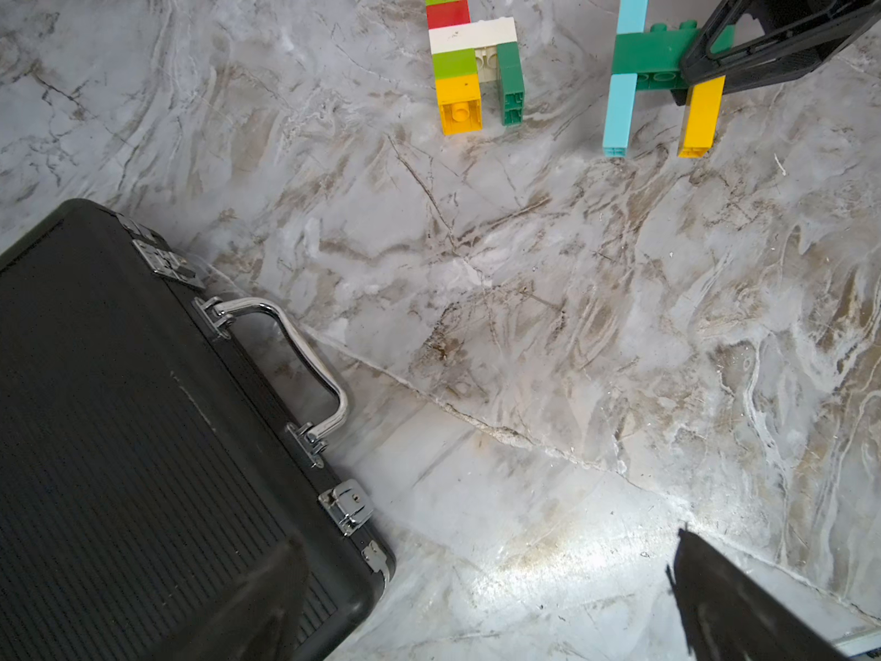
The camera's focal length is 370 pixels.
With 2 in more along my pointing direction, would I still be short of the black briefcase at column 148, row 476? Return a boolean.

true

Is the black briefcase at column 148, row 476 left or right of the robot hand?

Confirmed: left.

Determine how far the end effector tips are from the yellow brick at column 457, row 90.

My estimate: 0.282 m.

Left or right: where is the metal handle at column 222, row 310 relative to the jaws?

left

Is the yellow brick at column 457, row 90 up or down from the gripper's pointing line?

In gripper coordinates, pointing straight at the yellow brick at column 457, row 90 requires the gripper to move up.

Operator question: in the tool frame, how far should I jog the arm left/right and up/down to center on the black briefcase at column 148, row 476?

The gripper should go 0.185 m to the left and 0.062 m down.

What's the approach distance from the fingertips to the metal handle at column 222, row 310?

Still 0.177 m.

